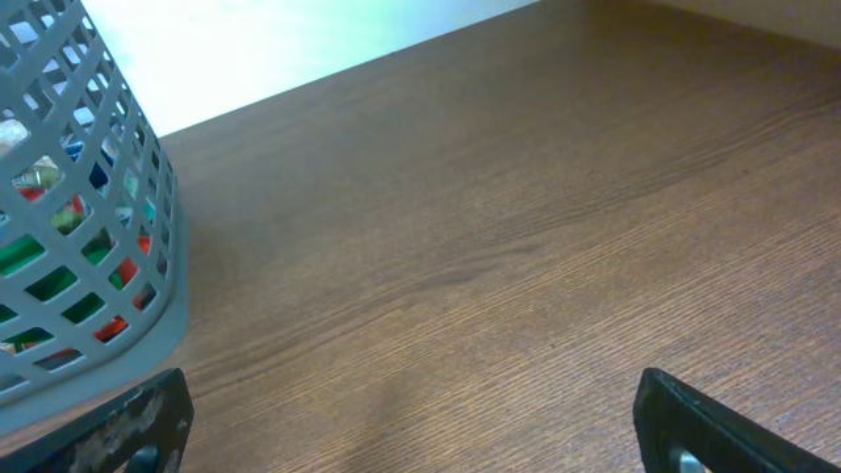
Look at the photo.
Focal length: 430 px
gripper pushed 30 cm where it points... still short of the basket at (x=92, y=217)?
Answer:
No
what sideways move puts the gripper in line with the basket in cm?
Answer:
Left 17.2 cm
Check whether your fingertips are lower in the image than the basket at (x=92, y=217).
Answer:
Yes
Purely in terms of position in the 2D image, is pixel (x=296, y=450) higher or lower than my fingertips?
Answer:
Lower
